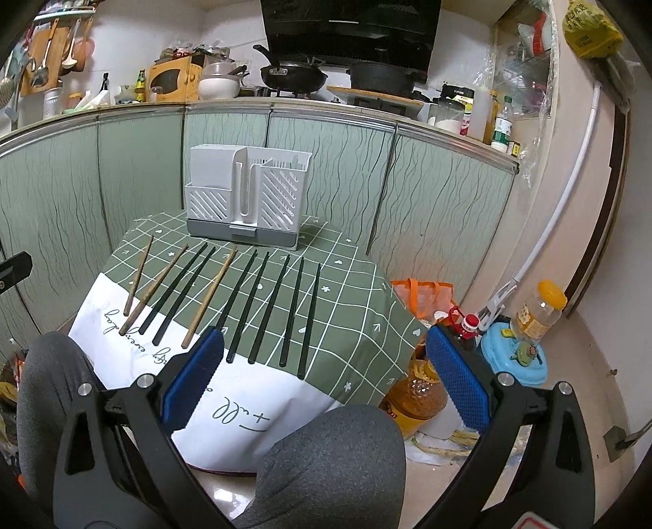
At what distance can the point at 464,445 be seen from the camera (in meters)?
0.516

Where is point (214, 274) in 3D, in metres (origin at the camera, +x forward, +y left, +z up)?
(0.391, 0.181, -0.023)

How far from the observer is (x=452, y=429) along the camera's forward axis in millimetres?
531

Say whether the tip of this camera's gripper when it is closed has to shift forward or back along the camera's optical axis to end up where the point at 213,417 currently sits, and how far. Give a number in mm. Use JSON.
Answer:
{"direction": "forward", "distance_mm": 69}

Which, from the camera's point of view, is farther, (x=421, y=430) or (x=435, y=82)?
(x=435, y=82)

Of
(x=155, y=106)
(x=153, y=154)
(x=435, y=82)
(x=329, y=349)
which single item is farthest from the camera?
(x=435, y=82)

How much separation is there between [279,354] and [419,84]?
4.641 ft

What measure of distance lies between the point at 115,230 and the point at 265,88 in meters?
1.044

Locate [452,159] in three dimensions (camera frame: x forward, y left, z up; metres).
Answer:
(0.685, -0.414, 0.323)

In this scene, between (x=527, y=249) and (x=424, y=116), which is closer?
(x=527, y=249)

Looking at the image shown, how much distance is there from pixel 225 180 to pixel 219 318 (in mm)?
265

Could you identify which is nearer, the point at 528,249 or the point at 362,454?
the point at 362,454

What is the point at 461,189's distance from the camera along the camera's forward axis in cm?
71.9

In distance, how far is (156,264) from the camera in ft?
1.236

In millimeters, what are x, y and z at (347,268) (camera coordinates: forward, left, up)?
(480, -46, -16)

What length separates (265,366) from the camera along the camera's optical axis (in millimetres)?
265

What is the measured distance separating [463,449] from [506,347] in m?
0.349

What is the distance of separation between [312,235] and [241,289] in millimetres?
247

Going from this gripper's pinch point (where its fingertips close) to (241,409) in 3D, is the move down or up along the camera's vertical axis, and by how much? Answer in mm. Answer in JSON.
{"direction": "down", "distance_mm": 119}

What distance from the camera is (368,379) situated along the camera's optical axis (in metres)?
0.339

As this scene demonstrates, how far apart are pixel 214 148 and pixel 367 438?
0.514m

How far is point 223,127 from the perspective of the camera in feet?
2.791

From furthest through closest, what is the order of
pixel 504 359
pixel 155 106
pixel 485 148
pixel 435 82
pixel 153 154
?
1. pixel 435 82
2. pixel 153 154
3. pixel 155 106
4. pixel 485 148
5. pixel 504 359

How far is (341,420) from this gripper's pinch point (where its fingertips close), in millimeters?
159

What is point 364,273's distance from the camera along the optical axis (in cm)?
46.4

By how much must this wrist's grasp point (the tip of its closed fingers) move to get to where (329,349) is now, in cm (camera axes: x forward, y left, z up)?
(17.3, -0.7, -7.6)

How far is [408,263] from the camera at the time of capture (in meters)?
0.890
